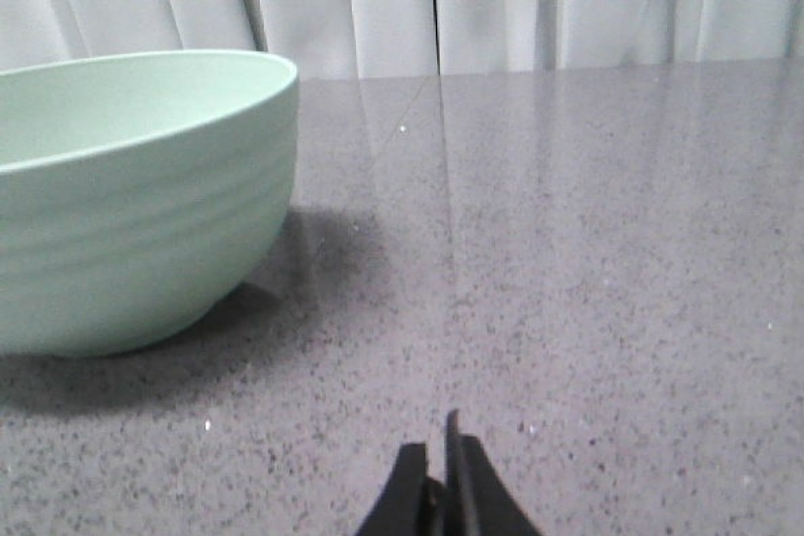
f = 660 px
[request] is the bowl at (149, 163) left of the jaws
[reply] Yes.
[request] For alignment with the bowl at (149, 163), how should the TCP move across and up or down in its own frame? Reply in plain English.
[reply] In the gripper frame, pointing the fingers straight at the bowl at (149, 163) calls for a shift of 9.2 cm left and 4.0 cm up.
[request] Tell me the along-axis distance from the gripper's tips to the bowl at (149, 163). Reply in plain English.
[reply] The along-axis distance from the fingertips to the bowl at (149, 163) works out to 11.6 cm.
